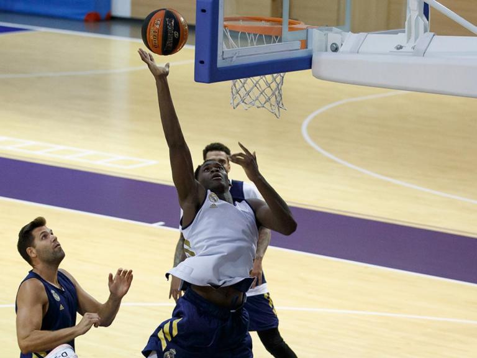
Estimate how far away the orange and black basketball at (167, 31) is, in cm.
1318.0
